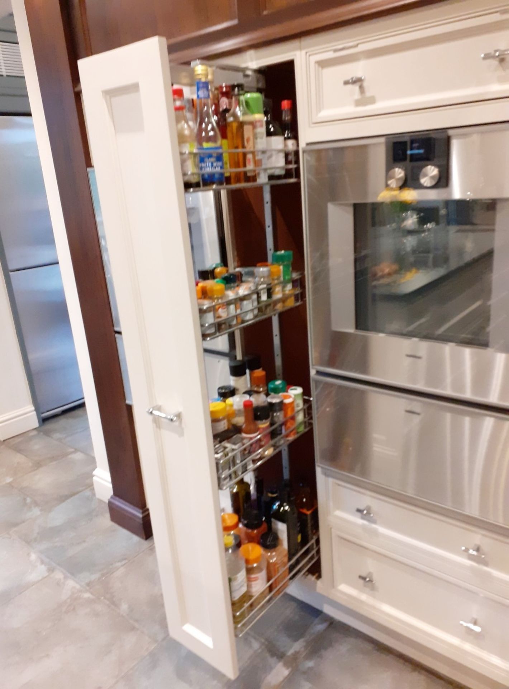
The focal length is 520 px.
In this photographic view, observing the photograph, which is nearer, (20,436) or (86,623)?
(86,623)

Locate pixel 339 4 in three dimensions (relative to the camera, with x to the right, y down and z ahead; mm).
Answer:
(175, -699, 1080)

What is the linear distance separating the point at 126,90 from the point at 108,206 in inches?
9.5

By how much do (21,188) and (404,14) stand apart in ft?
8.59

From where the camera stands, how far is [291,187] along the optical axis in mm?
1467

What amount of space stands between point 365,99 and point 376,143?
104 millimetres

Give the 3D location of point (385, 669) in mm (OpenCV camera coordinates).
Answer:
(389, 964, 1557)

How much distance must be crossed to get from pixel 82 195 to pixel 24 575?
1471mm

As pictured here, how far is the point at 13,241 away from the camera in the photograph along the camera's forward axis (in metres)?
3.07

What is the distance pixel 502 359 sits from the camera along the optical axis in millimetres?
1092

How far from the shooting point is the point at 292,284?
1462mm

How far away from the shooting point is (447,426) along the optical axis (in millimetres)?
1213

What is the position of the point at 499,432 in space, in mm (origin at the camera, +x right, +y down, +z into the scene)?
(533, 192, 1139)

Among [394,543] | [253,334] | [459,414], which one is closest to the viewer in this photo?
[459,414]

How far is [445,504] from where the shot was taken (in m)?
1.28

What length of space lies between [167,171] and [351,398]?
0.72m

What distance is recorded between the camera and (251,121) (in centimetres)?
124

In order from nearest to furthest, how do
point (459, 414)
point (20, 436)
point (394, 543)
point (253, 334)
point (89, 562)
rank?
point (459, 414), point (394, 543), point (253, 334), point (89, 562), point (20, 436)

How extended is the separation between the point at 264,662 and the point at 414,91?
63.3 inches

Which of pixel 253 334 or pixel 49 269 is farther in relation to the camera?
pixel 49 269

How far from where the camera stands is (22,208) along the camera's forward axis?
3.07 m

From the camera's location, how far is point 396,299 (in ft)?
4.03

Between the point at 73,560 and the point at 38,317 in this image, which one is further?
the point at 38,317
